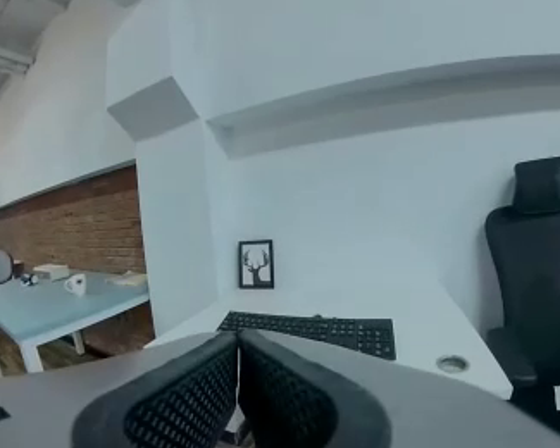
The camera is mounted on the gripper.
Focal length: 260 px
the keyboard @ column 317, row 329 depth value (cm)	61.4
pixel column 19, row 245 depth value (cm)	206.7
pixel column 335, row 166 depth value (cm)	97.4
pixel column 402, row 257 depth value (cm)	92.4
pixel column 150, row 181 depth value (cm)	104.8
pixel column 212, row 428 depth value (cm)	8.6
